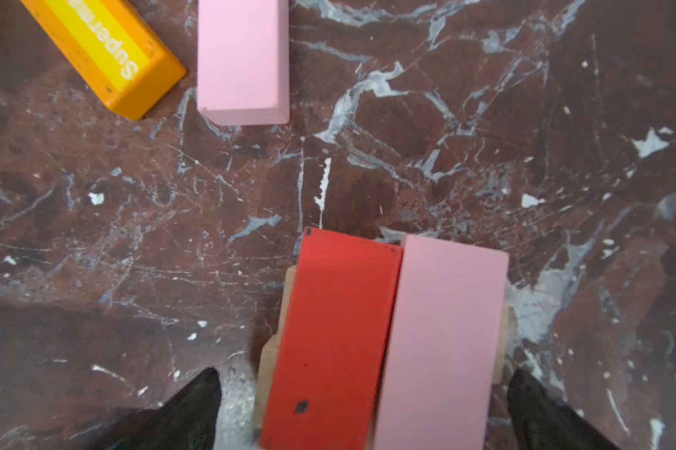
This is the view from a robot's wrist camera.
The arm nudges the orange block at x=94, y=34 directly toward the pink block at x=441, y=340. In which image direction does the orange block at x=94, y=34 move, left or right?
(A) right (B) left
(A) right
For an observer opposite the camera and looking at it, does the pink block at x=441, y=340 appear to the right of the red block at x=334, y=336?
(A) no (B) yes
(A) no
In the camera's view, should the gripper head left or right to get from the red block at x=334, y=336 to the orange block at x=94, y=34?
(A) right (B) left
(B) left
